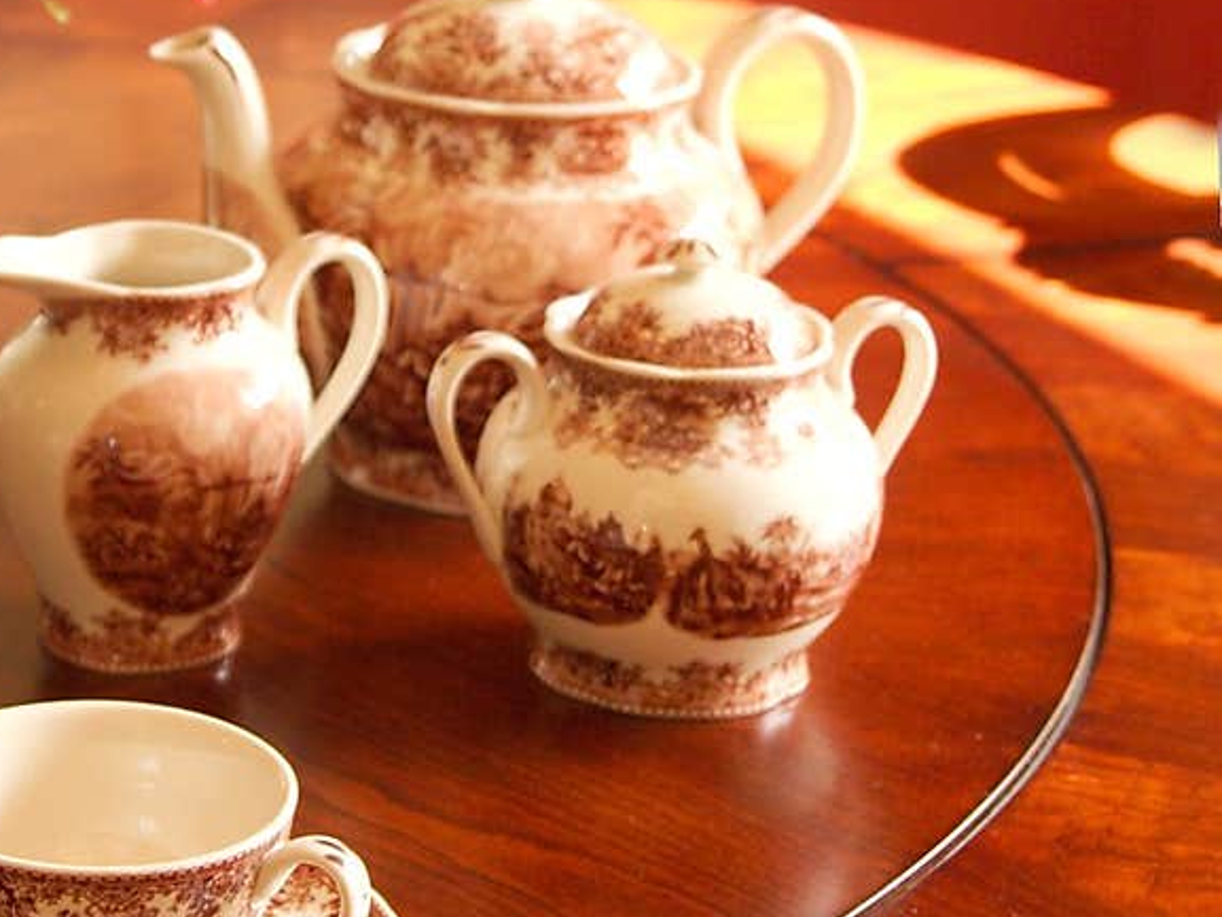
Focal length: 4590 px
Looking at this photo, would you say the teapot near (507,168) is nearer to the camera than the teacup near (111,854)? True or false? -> false
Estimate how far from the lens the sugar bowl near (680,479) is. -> roughly 1.23 m
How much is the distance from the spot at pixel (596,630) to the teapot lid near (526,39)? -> roughly 0.23 m
